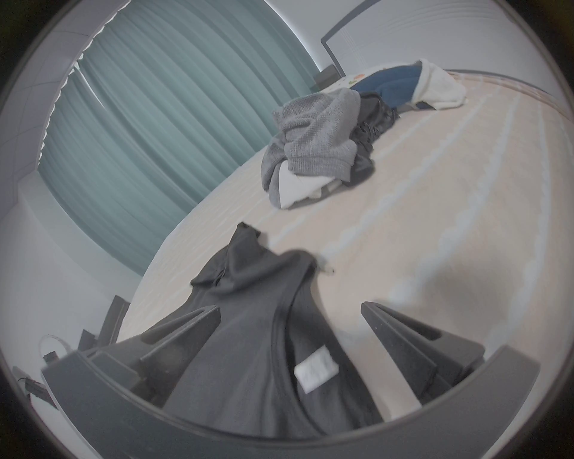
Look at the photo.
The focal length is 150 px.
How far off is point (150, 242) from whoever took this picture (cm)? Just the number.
153.0
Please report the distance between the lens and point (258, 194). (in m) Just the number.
0.377
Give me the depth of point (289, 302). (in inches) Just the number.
4.9
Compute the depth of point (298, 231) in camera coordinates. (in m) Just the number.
0.201
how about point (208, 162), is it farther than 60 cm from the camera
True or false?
True
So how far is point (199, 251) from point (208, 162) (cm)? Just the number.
118.7
